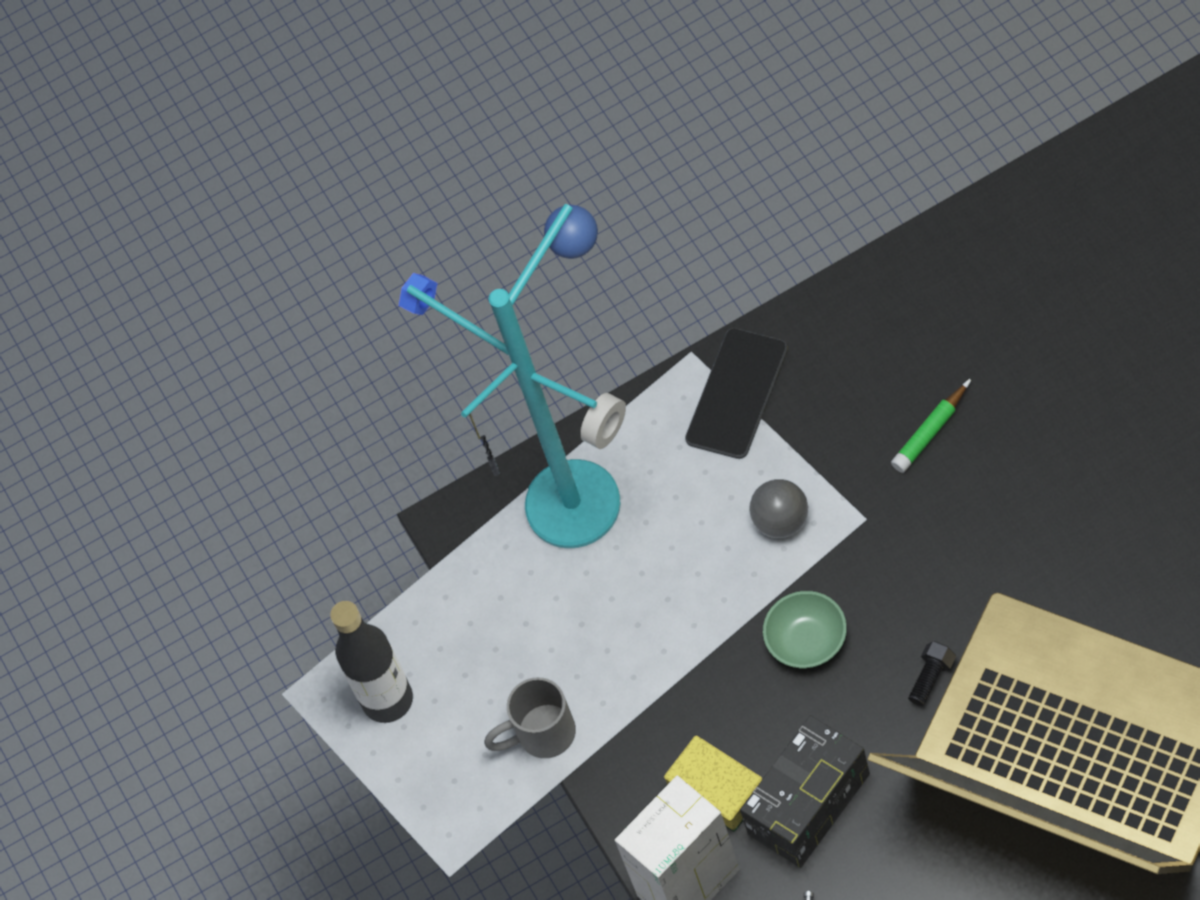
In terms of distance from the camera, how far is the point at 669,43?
5479mm

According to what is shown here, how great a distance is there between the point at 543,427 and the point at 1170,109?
877 millimetres

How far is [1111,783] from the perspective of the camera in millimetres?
4188

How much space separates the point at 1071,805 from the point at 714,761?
0.387 metres

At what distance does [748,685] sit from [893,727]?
0.556ft

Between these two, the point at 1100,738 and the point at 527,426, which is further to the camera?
the point at 527,426

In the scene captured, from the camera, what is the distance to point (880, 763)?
13.276 ft

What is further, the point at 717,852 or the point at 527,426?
the point at 527,426

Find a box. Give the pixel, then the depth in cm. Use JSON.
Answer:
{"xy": [805, 791], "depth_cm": 417.0}

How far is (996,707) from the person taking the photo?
4.248m

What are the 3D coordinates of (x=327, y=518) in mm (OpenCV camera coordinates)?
(-364, 92, 5220)

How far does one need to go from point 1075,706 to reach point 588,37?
1.623 metres

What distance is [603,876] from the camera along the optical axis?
4929 millimetres

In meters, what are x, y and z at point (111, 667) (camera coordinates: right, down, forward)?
(-0.646, 0.288, 5.169)

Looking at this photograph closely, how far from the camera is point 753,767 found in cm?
427.3

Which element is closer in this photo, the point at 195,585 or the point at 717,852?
the point at 717,852

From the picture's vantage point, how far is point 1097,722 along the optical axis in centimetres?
422.2

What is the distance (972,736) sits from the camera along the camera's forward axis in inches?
166.79

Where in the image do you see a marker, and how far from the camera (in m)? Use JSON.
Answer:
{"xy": [928, 430], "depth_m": 4.406}
